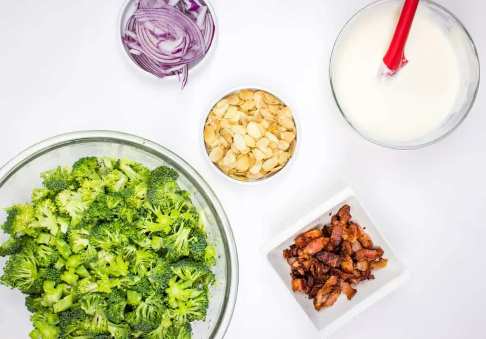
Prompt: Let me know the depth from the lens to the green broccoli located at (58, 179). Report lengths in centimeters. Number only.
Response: 63.7

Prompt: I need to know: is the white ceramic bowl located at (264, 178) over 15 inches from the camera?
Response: yes

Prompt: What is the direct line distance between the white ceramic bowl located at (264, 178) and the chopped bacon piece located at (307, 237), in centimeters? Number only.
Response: 7.1

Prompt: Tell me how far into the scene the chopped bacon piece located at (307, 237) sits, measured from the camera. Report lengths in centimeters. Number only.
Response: 69.3

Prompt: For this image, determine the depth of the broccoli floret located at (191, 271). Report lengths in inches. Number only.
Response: 24.7

